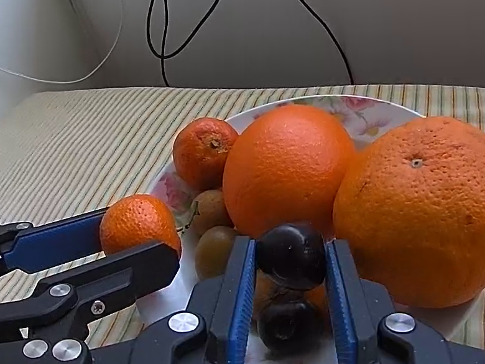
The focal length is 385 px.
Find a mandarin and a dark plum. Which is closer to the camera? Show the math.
Mandarin: pixel (139, 227), depth: about 13.6 cm
Dark plum: pixel (291, 255), depth: about 11.4 cm
Compare the depths: 11.4 < 13.6
Closer to the camera: dark plum
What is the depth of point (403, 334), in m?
0.074
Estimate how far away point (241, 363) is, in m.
0.077
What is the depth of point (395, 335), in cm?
7.4
